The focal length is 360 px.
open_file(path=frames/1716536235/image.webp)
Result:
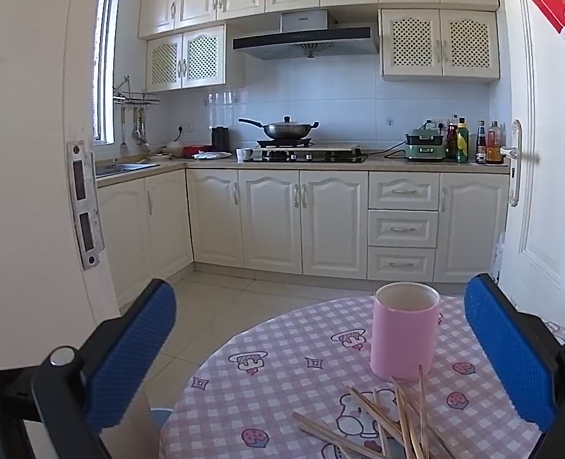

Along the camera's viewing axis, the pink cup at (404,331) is 0.38 m out.
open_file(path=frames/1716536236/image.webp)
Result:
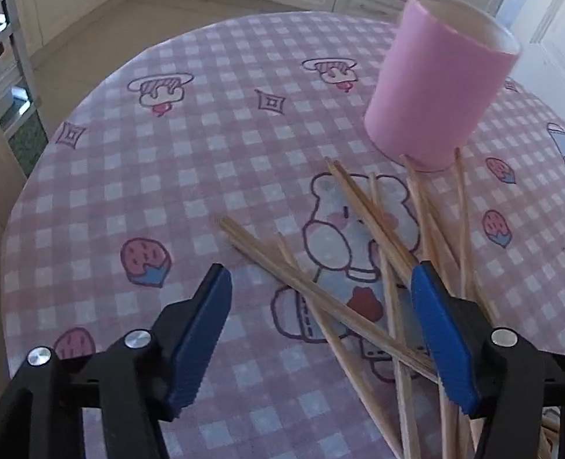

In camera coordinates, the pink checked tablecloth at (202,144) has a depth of 0.23 m.
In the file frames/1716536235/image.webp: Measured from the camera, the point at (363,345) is 0.49 m away.
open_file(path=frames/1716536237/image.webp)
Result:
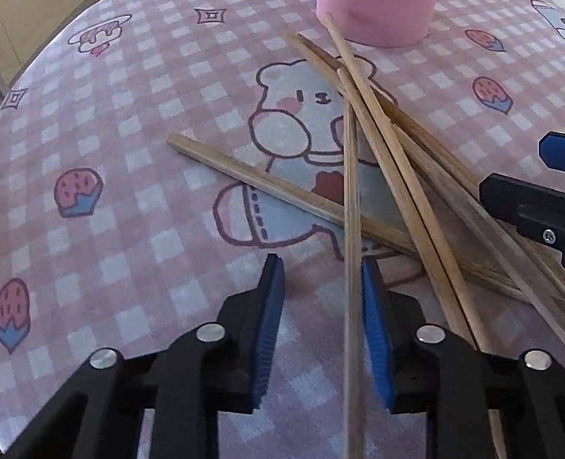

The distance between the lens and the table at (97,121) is 0.17 m.
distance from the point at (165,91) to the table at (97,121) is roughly 0.04 m
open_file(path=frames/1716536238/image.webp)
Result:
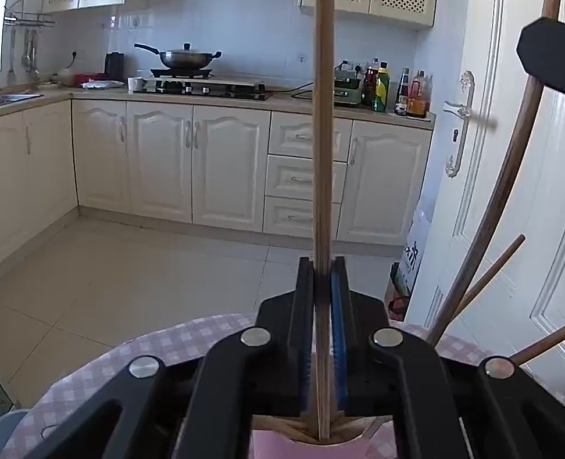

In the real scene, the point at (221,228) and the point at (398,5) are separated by 1.58 m, point to point.
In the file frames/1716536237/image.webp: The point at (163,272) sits 0.13 m from the camera.
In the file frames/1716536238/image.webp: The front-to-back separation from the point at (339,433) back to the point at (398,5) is 1.40 m.
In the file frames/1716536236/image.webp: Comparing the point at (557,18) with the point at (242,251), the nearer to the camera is the point at (242,251).
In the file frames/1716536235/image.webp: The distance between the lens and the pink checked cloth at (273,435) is 0.34 m.
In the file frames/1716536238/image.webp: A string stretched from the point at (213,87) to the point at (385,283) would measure 1.34 m.
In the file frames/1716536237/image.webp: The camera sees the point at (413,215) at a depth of 0.13 m.
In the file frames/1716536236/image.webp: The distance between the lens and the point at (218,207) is 0.21 m.
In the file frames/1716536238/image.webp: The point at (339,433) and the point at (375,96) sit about 1.80 m from each other.
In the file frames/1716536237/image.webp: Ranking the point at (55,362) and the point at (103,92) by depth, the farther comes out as the point at (103,92).
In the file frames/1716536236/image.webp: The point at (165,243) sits 0.19 m from the camera.
